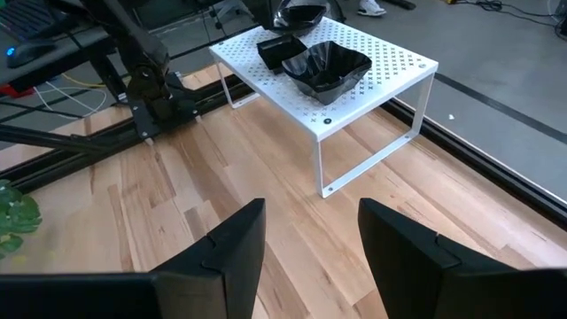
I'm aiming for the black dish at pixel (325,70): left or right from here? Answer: Right, that's it.
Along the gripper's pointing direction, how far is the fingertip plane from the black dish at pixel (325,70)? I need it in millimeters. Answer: 324 mm more.
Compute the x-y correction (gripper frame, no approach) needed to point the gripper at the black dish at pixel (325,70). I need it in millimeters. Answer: The gripper should go 39 mm right and 31 mm up.
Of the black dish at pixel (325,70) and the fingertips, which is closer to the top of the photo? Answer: The black dish at pixel (325,70) is closer to the top edge than the fingertips.
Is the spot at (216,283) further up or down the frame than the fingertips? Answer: The spot at (216,283) is further down in the frame.
